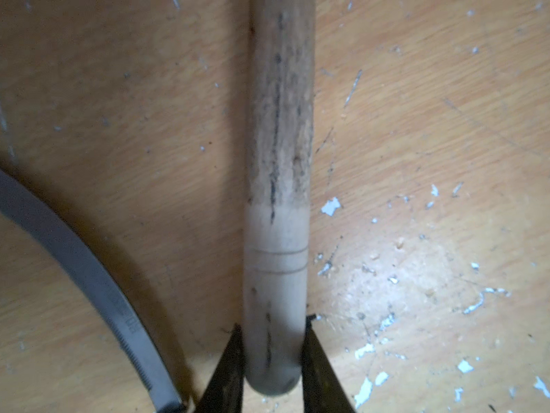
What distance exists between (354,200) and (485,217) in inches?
2.13

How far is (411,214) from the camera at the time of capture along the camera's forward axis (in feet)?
0.31

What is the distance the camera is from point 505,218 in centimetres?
9.7

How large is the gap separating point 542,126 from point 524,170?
1.6 centimetres

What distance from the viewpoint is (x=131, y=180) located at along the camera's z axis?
3.49 inches

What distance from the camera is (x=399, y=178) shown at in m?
0.09

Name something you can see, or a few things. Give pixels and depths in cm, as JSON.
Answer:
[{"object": "sickle handle", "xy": [279, 179], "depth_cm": 7.2}, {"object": "table", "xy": [430, 144], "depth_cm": 9.1}]

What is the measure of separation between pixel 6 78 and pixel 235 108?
84 mm

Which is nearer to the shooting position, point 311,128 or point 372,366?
point 311,128

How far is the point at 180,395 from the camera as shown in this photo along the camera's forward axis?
3.66 inches

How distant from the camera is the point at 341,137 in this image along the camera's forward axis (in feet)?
0.29

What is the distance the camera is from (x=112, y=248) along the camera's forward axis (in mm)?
92

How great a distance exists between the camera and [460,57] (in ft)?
0.28

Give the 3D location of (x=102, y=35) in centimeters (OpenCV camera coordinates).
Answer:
(-6.1, -5.7, 8.1)

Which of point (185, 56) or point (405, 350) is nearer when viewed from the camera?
point (185, 56)

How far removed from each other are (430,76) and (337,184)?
0.05 metres

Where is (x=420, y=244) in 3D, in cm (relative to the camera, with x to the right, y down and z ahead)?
(5.9, 1.5, 9.7)

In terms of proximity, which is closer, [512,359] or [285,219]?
[285,219]
